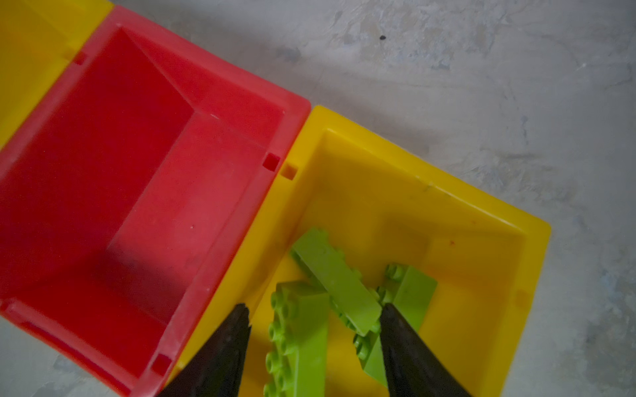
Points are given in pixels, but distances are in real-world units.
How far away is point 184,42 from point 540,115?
0.274 metres

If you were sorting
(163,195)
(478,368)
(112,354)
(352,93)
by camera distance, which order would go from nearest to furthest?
(478,368) → (112,354) → (163,195) → (352,93)

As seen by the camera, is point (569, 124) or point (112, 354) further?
point (569, 124)

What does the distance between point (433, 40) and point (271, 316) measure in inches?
10.27

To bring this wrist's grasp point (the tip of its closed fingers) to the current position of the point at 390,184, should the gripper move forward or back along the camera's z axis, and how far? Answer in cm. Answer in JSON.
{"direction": "forward", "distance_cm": 2.6}

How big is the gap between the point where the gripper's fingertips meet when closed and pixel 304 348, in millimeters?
22

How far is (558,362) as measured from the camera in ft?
0.520

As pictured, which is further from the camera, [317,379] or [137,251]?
[137,251]

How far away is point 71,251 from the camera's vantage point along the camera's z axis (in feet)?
0.471

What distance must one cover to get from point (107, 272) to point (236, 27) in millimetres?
220

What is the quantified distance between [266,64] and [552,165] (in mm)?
257

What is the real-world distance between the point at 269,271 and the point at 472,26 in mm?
270

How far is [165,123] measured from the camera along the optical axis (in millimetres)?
167

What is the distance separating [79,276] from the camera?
0.501ft

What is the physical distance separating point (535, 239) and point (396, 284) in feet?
0.230

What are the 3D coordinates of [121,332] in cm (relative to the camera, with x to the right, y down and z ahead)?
(-11.7, 7.8, 13.5)

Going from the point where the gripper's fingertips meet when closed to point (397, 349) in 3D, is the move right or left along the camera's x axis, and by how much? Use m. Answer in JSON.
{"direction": "right", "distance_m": 0.030}

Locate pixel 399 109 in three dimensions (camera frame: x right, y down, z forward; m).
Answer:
(0.074, -0.070, 0.194)

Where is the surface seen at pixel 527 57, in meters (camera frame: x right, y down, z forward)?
(0.195, -0.119, 0.204)

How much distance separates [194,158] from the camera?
0.181 m

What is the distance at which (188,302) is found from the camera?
9.2 cm

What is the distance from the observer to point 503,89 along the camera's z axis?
198mm

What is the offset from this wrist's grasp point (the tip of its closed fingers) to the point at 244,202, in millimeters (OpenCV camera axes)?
(-30, -47, 5)

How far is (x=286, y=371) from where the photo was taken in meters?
0.109

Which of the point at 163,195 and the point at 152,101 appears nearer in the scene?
the point at 152,101

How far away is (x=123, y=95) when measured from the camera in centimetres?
13.3

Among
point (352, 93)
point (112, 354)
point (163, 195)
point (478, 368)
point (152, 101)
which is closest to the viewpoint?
point (478, 368)
